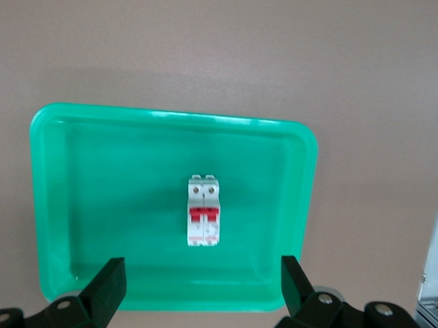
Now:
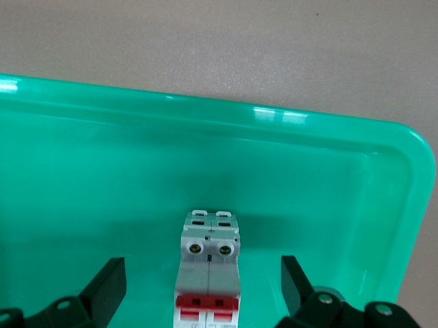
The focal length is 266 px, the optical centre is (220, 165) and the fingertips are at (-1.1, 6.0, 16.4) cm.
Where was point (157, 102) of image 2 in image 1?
[170, 116]
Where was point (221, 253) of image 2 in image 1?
[209, 192]
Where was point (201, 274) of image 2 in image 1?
[200, 201]
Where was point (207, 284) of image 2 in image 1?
[203, 204]
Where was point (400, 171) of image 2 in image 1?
[301, 147]
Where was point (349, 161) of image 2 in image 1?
[277, 143]
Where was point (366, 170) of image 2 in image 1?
[287, 148]
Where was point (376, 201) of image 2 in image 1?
[293, 165]
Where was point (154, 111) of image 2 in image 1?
[170, 120]
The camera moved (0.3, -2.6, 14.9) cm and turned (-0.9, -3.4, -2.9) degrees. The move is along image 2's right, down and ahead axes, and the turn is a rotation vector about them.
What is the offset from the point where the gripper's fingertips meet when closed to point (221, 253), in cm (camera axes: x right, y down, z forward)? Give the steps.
In image 1: (209, 192)
Lens distortion: small
Without the rotation = (209, 192) rotated by (0.9, 3.4, 2.9) degrees = (224, 188)
Parallax in y = 188 - 253 = -65 px
Pixels from centre = 188 - 165 = 23 px
Depth = (focal length × move down - pixels from centre × move ahead) / parallax = (266 × (-2.6) - 23 × 14.9) / (-65) = (-691.6 - 342.7) / (-65) = -1034.3 / (-65) = 15.9 cm
Right of the camera = (x - centre x) × depth / focal length = (221 - 220) × 15.9 / 266 = 0.1 cm
Down from the camera = (y - centre y) × depth / focal length = (253 - 165) × 15.9 / 266 = 5.3 cm
From the fingertips = (right, down, depth) - fingertips = (0.1, 5.3, 15.9) - (-1.1, 6.0, 16.4) = (1.2, -0.7, -0.5) cm
If I closed now, would that point be between the fingertips? yes
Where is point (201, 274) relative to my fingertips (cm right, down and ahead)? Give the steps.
In image 1: (200, 201)
Lens distortion: small
Without the rotation = (200, 201) rotated by (0.9, 3.4, 2.9) degrees = (214, 196)
Parallax in y = 196 - 274 = -78 px
Pixels from centre = 196 - 165 = 31 px
Depth = (focal length × move down - pixels from centre × move ahead) / parallax = (266 × (-2.6) - 31 × 14.9) / (-78) = (-691.6 - 461.9) / (-78) = -1153.5 / (-78) = 14.8 cm
Right of the camera = (x - centre x) × depth / focal length = (201 - 220) × 14.8 / 266 = -1.1 cm
Down from the camera = (y - centre y) × depth / focal length = (274 - 165) × 14.8 / 266 = 6.1 cm
From the fingertips = (right, down, depth) - fingertips = (-1.1, 6.1, 14.8) - (-1.1, 6.0, 16.4) = (0.0, 0.1, -1.6) cm
If I closed now, would that point be between the fingertips? yes
